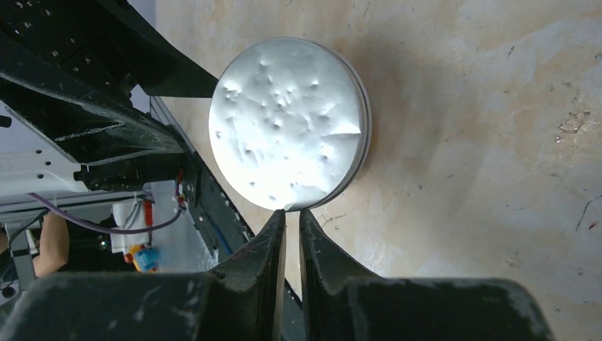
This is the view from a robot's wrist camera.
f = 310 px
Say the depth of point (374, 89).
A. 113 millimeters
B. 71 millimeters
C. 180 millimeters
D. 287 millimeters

C

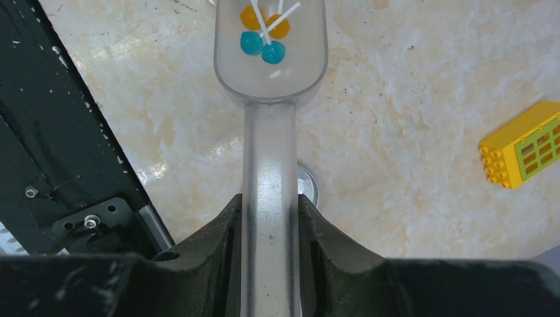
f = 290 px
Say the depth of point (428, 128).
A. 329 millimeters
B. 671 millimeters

A

